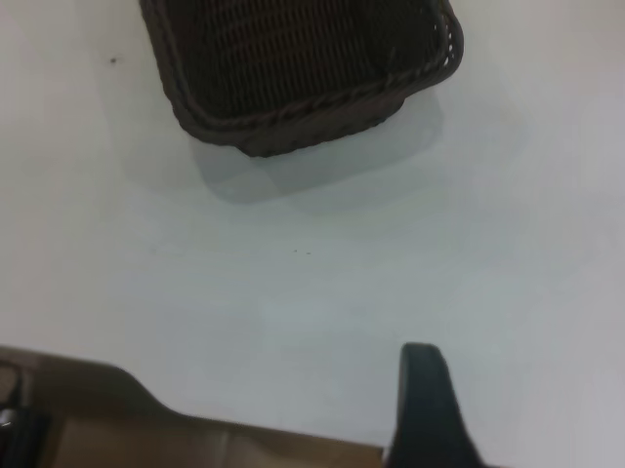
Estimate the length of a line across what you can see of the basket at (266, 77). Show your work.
Actual span ≈ 18.4 cm
Edges: (161, 78), (445, 78)
Span in pixels = 445 - 161 = 284 px
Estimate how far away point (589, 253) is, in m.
0.456
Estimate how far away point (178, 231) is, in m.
0.457
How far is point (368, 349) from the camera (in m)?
0.428
